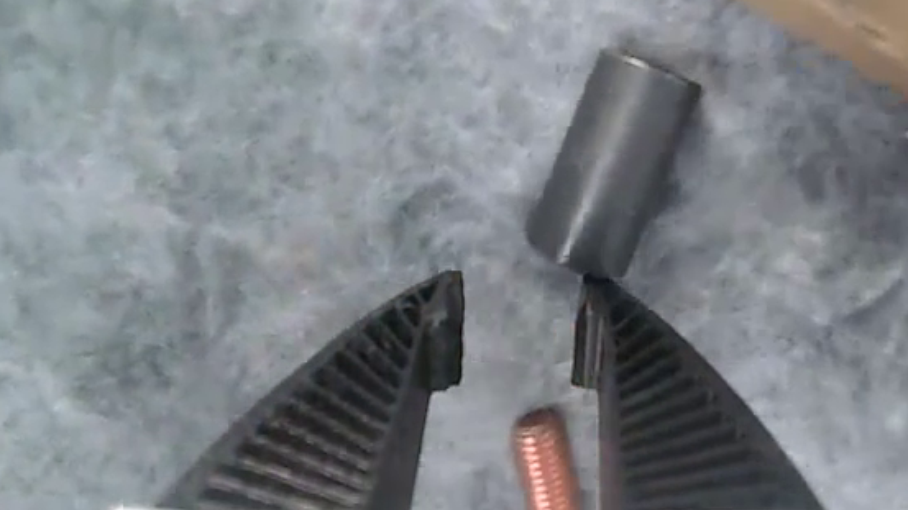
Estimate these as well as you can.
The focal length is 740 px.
[INFO] the sleeve @ (614, 163) distance to camera: 12.9 cm
[INFO] approx. length of the sleeve @ (614, 163): 3.9 cm
[INFO] the sleeve @ (614, 163) width (real): 2.0 cm
